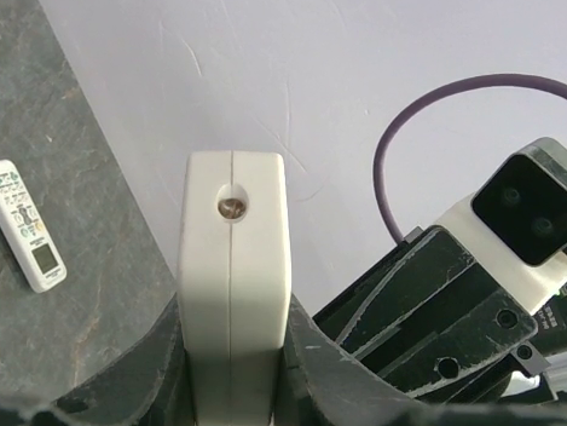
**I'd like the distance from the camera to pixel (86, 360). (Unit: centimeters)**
52.8 centimeters

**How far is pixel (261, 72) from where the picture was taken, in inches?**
30.2 inches

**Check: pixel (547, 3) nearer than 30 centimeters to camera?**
Nope

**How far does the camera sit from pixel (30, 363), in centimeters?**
45.0 centimeters

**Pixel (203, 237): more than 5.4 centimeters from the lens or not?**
Yep

